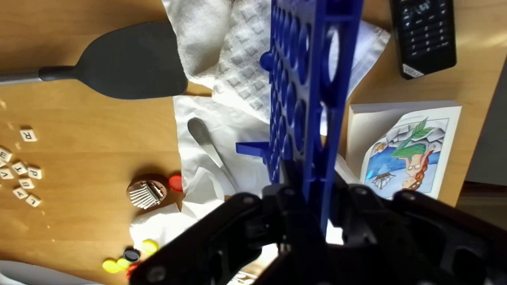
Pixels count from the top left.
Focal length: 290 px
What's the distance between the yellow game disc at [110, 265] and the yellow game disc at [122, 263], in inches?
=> 1.1 in.
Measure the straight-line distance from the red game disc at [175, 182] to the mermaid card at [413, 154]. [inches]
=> 13.6 in.
